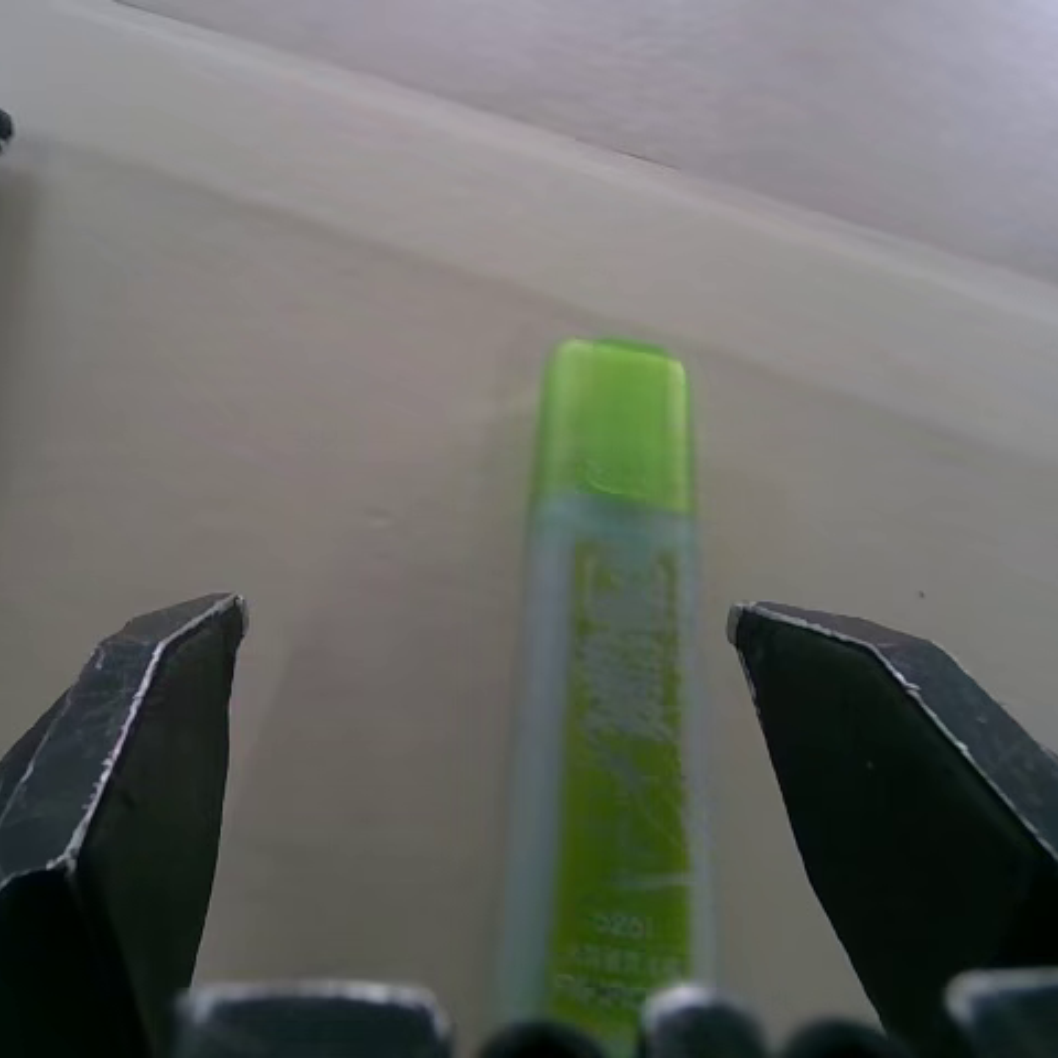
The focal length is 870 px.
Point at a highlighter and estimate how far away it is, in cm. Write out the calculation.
Location: (611, 706)
Edge pixels: (520, 692), (691, 705)
Size in pixels = sqrt((691 - 520)^2 + (705 - 692)^2) = 171 px
Actual size: about 2.2 cm
Depth = focal length * actual size / size in pixels = 870 * 2.2 / 171 = 11.2 cm
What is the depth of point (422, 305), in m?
0.16
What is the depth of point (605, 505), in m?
0.12
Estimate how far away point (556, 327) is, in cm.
15.6
